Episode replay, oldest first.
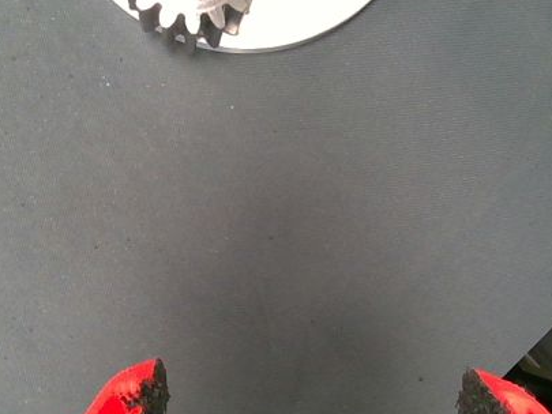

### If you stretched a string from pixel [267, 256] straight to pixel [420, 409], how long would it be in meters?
about 0.092 m

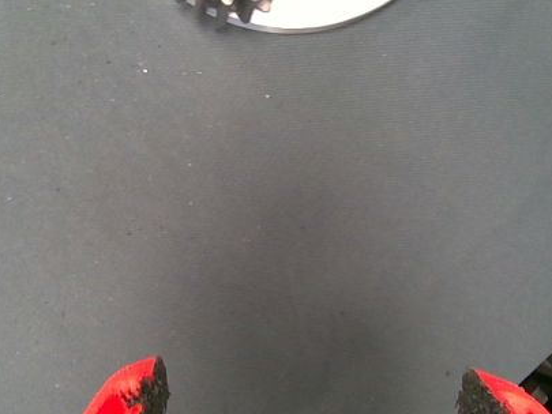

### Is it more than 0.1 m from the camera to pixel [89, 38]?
yes

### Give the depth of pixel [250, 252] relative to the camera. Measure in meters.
about 0.199 m

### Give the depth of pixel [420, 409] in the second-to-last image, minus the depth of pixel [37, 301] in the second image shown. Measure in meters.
0.030 m

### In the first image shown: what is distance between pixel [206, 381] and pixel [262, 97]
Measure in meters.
about 0.110 m

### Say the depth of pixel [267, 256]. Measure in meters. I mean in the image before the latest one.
about 0.202 m

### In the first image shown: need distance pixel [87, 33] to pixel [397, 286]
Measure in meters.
about 0.148 m

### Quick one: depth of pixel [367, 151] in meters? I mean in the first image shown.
about 0.208 m

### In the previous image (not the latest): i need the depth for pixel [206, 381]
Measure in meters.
about 0.200 m

